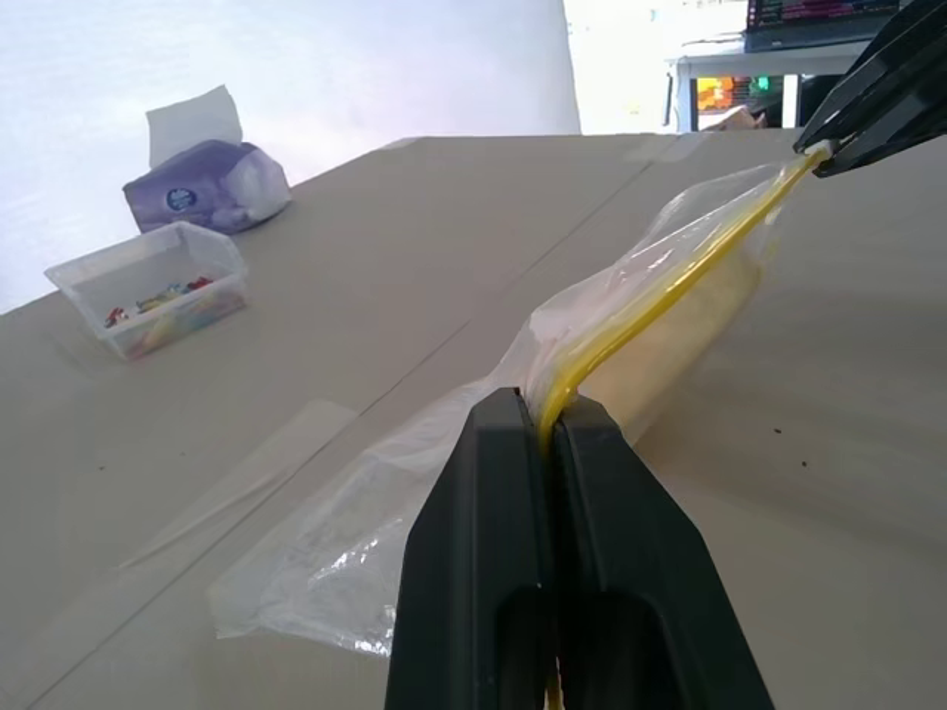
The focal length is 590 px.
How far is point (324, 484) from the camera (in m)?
0.264
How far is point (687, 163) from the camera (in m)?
0.542
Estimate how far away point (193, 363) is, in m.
0.393
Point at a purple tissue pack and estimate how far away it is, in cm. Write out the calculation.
Position in the image: (222, 185)
Edges: (138, 225), (276, 161)
Size in pixels = sqrt((276 - 138)^2 + (225 - 161)^2) = 152 px
True size: about 16.7 cm
Distance = focal length * true size / size in pixels = 590 * 16.7 / 152 = 64.8 cm
